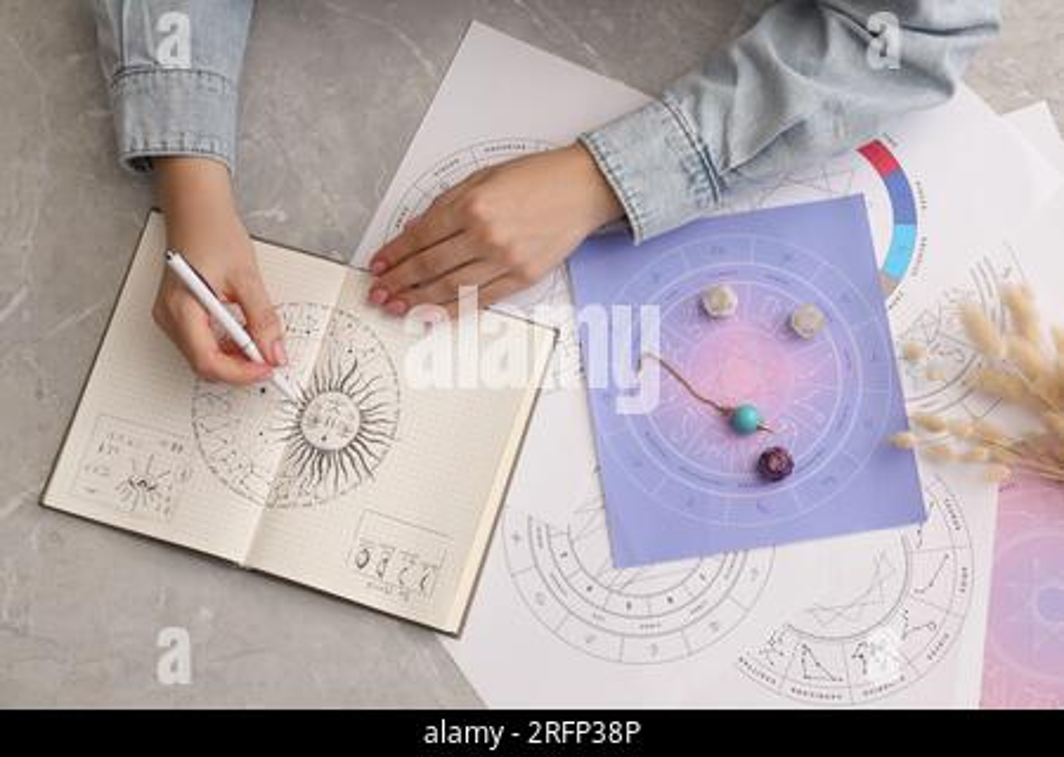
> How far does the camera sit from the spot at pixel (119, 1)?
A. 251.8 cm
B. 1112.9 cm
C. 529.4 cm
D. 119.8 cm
D
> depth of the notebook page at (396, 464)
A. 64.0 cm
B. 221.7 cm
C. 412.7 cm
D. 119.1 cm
D
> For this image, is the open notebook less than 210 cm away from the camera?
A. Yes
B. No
A
